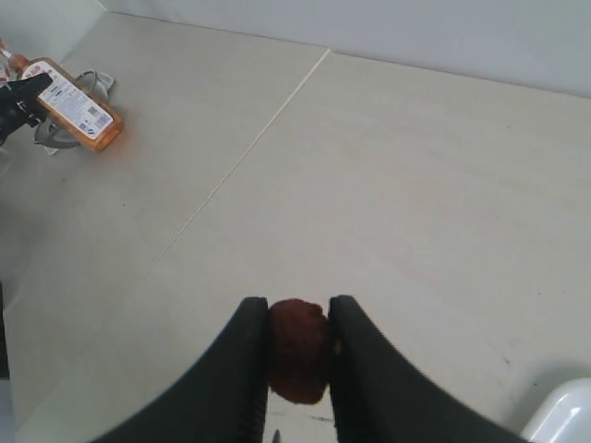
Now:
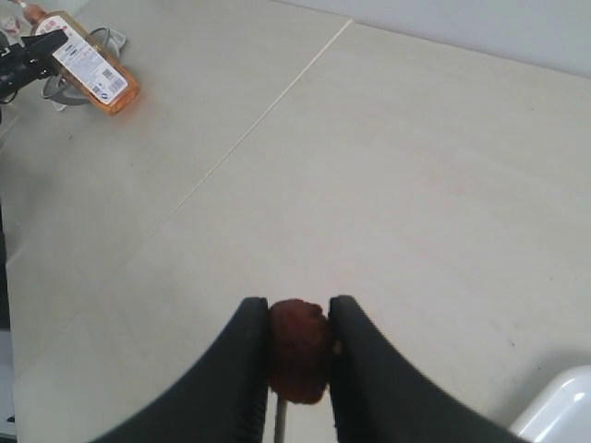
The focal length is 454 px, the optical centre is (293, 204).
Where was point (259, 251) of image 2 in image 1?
[253, 282]
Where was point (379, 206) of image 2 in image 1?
[367, 229]
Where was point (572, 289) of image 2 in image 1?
[561, 301]
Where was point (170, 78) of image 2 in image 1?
[158, 116]
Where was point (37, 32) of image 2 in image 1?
[23, 77]
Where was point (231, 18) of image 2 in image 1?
[214, 54]
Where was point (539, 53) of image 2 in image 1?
[510, 70]
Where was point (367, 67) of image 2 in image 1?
[347, 94]
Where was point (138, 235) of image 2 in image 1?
[133, 274]
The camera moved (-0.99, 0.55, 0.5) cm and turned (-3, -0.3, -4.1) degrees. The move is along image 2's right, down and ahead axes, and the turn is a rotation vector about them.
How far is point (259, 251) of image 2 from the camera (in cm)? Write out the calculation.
Same point in image 1: (253, 282)
Lens distortion: small
With the camera's turn undone = (253, 282) rotated by (3, 0.3, 4.1) degrees = (251, 255)
Shift in x = 251 − 259 = -8 px, too small to triangulate
Depth by eye ≈ 51.8 cm
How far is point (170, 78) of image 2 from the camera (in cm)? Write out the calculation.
Same point in image 1: (158, 116)
Lens distortion: small
With the camera's turn undone = (158, 116) rotated by (3, 0.3, 4.1) degrees = (167, 82)
Shift in y = 82 − 78 = 4 px, too small to triangulate
Depth by eye ≈ 91.1 cm
